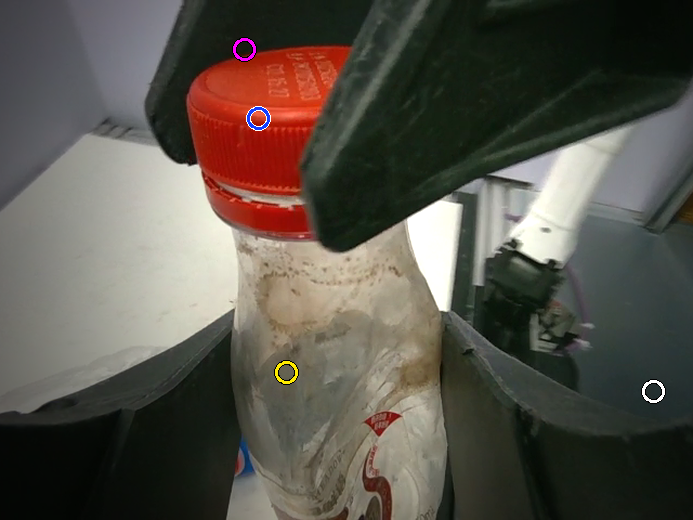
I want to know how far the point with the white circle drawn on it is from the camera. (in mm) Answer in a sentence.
Seen from the camera, the point with the white circle drawn on it lies at a depth of 574 millimetres.
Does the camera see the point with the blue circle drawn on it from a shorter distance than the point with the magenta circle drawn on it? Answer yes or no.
Yes.
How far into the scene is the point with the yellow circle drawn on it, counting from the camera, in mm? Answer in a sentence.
Along the camera's viewing axis, the point with the yellow circle drawn on it is 103 millimetres out.
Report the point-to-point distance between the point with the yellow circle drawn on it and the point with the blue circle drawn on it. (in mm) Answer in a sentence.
From the point with the yellow circle drawn on it to the point with the blue circle drawn on it it is 56 millimetres.
